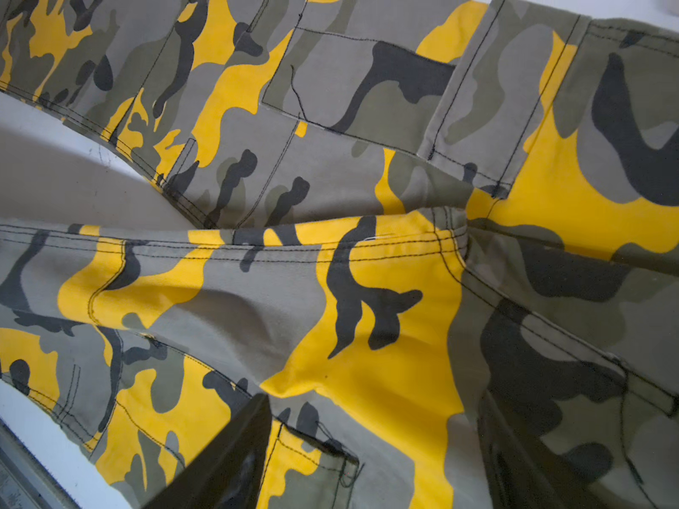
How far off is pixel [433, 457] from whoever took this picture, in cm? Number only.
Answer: 13.8
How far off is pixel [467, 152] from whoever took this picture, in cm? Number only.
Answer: 17.3
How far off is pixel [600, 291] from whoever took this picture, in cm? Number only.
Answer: 13.1
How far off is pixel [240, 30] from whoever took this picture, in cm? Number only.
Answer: 26.6
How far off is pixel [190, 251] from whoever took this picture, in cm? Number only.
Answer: 21.9
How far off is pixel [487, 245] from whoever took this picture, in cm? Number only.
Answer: 15.4
